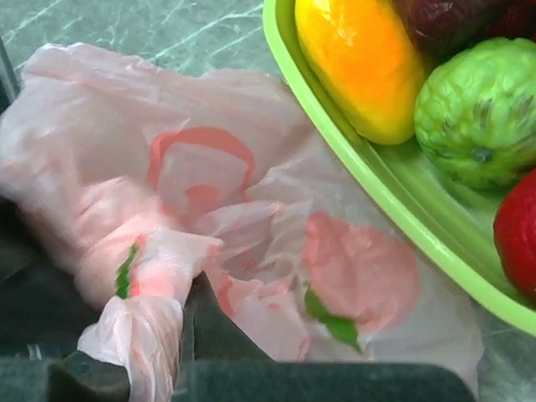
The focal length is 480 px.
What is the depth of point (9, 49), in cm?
56.0
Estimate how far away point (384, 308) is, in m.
0.241
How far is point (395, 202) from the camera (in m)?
0.219
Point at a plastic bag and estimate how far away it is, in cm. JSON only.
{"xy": [173, 176], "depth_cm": 19.3}
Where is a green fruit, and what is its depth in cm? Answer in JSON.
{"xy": [500, 112], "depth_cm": 21.4}
